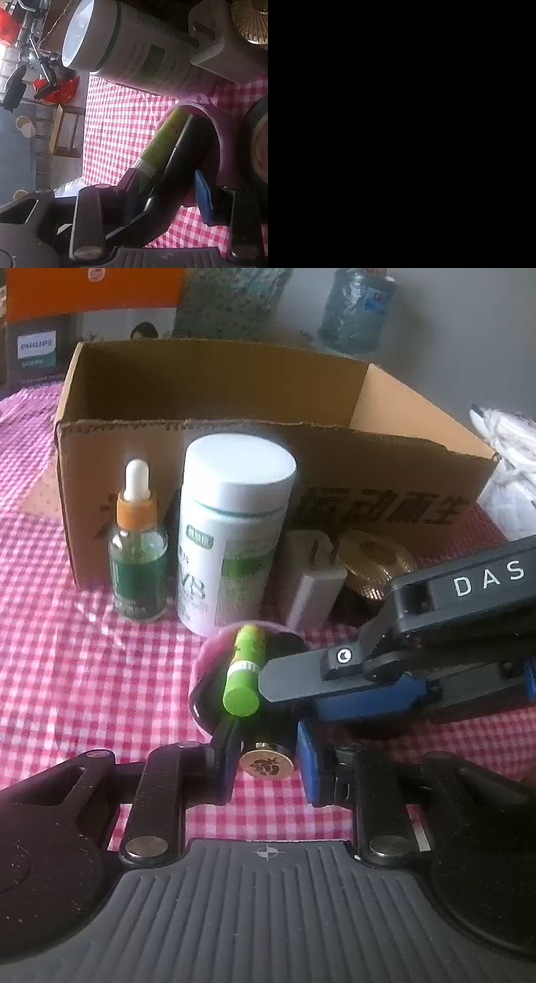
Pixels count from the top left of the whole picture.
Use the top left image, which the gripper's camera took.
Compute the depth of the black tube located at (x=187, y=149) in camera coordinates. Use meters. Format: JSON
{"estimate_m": 0.147}

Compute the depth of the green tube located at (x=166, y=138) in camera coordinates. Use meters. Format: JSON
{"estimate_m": 0.168}

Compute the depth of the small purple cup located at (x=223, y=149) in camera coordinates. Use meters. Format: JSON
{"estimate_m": 0.145}

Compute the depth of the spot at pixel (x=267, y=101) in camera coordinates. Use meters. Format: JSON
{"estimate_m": 0.133}

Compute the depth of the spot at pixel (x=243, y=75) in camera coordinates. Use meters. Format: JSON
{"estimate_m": 0.152}

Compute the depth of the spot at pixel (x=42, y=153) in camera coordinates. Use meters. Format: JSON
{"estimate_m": 2.076}

